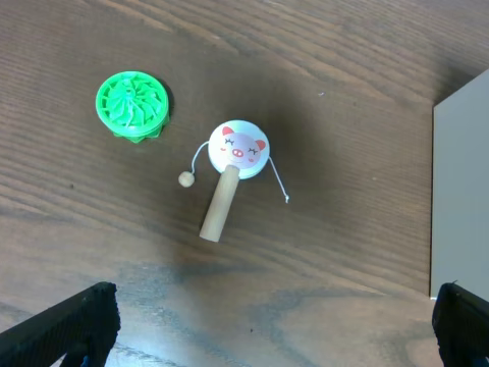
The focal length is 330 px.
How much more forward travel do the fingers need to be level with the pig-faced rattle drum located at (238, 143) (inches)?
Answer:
It's 7.3 inches.
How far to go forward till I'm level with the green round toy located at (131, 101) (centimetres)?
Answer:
Roughly 17.5 centimetres ahead of the tips.
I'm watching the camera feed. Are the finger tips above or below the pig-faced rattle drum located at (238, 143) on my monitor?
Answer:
The finger tips appear below the pig-faced rattle drum located at (238, 143) in the image.
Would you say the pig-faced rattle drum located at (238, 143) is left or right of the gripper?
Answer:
Left!
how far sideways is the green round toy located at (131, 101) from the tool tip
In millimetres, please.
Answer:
103 millimetres to the left to line up with the green round toy located at (131, 101).
